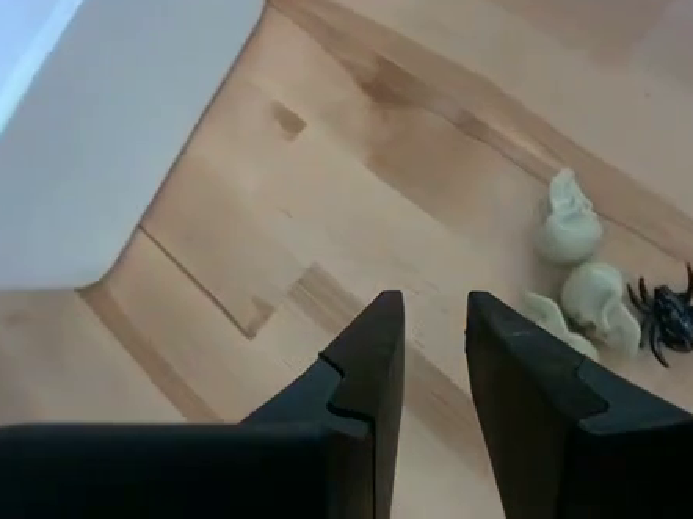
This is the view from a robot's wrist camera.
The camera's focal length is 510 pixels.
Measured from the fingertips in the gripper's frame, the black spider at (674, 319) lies 84 mm right, 30 mm down and 56 mm forward.
